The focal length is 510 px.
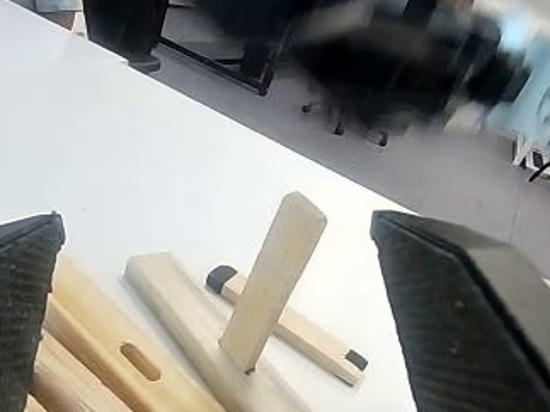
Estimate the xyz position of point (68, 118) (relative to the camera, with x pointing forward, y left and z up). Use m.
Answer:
(0.560, 0.235, 0.100)

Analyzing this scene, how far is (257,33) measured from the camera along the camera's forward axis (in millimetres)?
197

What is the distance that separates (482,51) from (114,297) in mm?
264

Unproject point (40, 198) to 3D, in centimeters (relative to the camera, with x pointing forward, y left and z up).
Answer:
(41.0, 19.7, 0.6)

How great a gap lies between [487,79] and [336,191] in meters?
0.440

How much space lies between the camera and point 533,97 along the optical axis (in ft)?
0.841

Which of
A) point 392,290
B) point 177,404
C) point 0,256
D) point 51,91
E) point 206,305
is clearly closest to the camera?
point 0,256

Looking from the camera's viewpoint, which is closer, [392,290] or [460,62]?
[392,290]

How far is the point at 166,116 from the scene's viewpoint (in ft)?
2.228

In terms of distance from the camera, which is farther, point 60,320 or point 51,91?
point 51,91

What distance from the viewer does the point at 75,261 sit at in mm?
363

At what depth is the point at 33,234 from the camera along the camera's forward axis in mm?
81

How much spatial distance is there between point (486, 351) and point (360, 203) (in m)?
0.619

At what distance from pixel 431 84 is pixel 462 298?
0.472 feet

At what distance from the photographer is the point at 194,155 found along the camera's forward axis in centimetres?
60.7

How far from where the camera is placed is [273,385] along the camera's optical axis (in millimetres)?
319

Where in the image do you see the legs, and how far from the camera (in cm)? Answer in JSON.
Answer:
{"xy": [201, 380], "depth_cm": 31.0}

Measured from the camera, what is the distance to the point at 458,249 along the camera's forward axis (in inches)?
2.92
